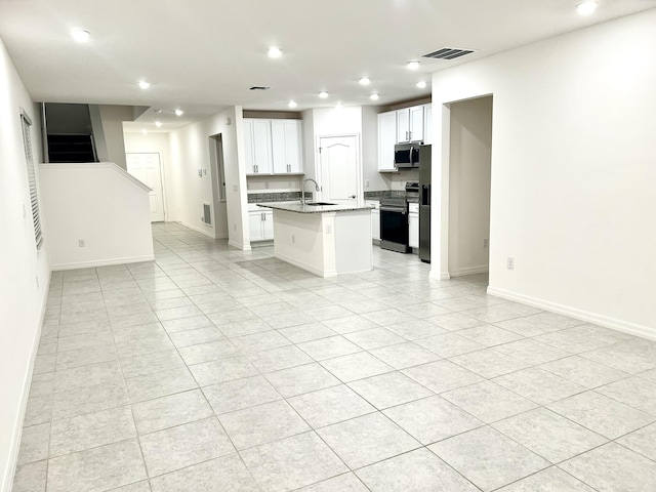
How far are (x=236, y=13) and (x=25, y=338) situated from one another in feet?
8.87

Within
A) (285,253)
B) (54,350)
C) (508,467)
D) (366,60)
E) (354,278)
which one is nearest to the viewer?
(508,467)

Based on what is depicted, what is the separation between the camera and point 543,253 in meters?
4.41

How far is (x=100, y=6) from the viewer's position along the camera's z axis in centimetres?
311

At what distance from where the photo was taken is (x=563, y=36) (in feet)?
13.2

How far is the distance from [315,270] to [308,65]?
2.62 metres

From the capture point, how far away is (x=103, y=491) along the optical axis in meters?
2.06

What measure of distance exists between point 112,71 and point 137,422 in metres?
3.85

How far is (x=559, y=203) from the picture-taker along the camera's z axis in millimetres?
4223

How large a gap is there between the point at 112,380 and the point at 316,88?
4.68 metres

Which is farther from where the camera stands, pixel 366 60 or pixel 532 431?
pixel 366 60

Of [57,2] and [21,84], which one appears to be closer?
[57,2]

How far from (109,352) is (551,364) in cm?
335

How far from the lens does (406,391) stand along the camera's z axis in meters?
2.92

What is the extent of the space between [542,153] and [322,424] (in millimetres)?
3255

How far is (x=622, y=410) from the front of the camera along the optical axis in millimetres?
2609

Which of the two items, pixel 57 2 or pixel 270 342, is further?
pixel 270 342

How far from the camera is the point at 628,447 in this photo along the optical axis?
89.3 inches

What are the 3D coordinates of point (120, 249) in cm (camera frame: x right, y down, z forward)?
(-331, 6, 747)

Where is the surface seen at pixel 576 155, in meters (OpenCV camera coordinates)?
(2.14, -0.78, 4.03)

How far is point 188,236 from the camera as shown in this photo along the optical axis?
413 inches

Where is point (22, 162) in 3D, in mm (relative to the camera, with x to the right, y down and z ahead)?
(-2929, -800, 4477)

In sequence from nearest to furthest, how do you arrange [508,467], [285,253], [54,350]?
[508,467] → [54,350] → [285,253]
